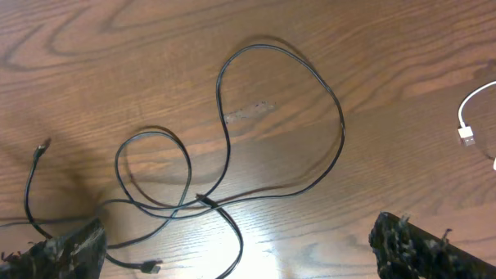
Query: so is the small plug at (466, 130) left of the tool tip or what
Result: Nope
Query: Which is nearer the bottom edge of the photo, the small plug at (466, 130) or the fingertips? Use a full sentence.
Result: The fingertips are nearer the bottom of the photo than the small plug at (466, 130).
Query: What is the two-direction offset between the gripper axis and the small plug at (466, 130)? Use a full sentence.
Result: To center the small plug at (466, 130) on the tool axis, the gripper moves 13.2 inches to the right and 2.6 inches down.
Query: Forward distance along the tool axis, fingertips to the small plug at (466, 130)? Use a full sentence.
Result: Along the gripper's pointing direction, the small plug at (466, 130) lies ahead of the fingertips by 11.3 inches.
